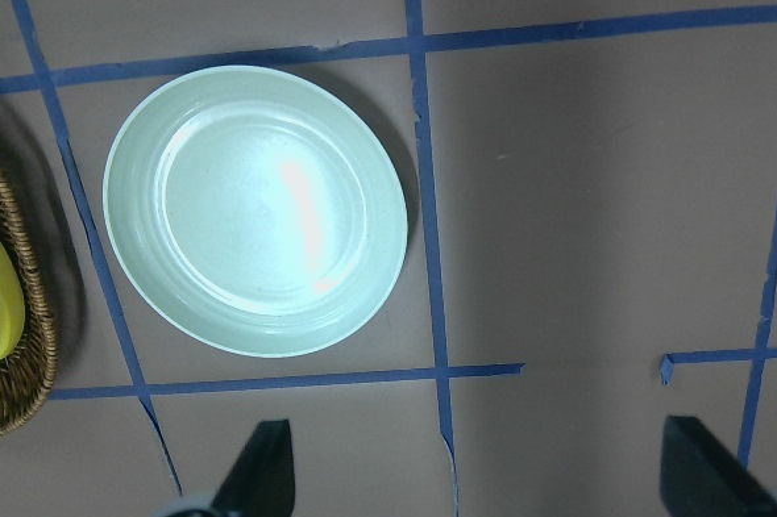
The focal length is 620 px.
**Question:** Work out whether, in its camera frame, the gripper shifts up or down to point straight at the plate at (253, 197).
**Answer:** Up.

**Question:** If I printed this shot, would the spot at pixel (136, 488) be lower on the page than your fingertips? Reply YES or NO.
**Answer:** YES.

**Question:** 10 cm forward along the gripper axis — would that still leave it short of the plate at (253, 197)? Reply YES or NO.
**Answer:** YES.

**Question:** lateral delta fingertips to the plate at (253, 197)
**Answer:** Left: 13.6 cm.

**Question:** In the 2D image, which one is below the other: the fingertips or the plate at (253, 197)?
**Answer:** The fingertips.

